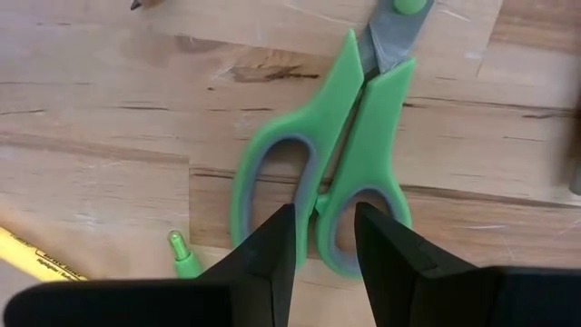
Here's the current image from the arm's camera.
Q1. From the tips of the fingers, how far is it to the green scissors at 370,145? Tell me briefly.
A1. The green scissors at 370,145 is located 0.030 m from the end effector's fingertips.

